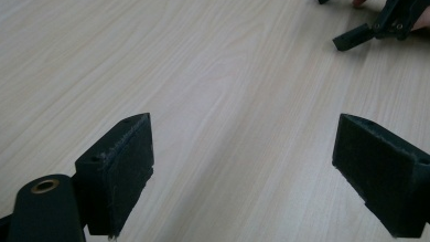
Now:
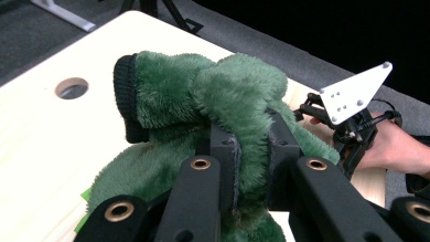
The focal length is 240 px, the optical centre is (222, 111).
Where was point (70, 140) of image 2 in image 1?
[88, 11]
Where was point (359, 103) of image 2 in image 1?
out of view
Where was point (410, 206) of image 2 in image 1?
on the gripper
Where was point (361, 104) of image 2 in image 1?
out of view
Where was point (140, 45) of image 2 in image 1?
out of view
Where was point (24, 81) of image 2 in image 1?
out of view
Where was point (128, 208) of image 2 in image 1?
on the gripper
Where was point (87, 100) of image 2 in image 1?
out of view
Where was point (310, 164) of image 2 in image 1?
on the gripper
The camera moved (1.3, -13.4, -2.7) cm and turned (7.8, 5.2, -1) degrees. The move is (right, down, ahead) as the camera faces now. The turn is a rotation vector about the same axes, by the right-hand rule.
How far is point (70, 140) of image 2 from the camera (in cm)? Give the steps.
In image 1: (88, 11)
Lens distortion: small
With the camera's turn undone = (88, 11) rotated by (-7.8, -5.2, 1) degrees = (67, 41)
Disparity in y = 41 − 140 = -99 px
Pixels from centre = 41 − 111 = -70 px
Depth = (focal length × move down − pixels from centre × move ahead) / disparity = (240 × (-13.4) − (-70) × (-2.7)) / (-99) = (-3216 − 189) / (-99) = -3405 / (-99) = 34.4 cm
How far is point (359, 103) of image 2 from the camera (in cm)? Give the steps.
In image 1: out of view, so can't triangulate
Depth by eye ≈ 26.1 cm
